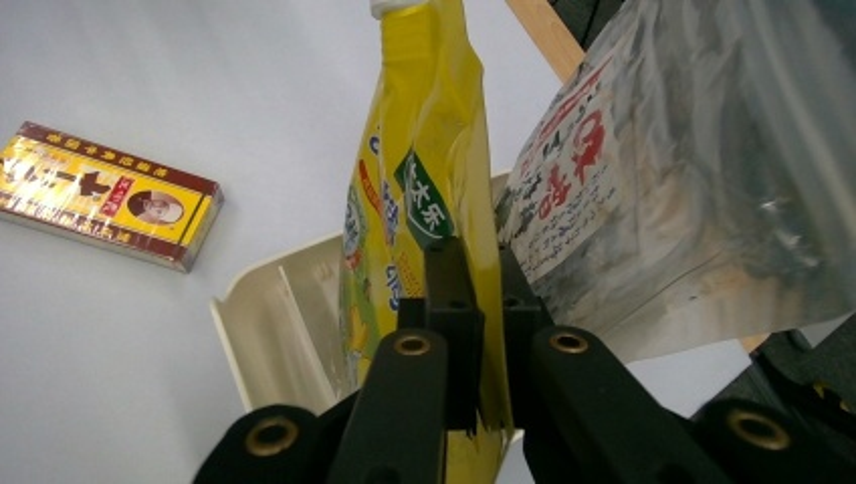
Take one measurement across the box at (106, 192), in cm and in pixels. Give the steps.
True size ≈ 6.1 cm
Edges: (90, 241), (120, 151)
Size in the image = sqrt((120 - 90)^2 + (241 - 151)^2) = 95 px
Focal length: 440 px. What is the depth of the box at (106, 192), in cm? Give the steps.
Distance from the camera = focal length * true size / size in the image = 440 * 6.1 / 95 = 28.3 cm
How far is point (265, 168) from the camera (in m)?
0.327
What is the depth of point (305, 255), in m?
0.267
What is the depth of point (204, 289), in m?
0.287
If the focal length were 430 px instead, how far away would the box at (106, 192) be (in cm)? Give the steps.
Distance from the camera = focal length * true size / size in the image = 430 * 6.1 / 95 = 27.6 cm
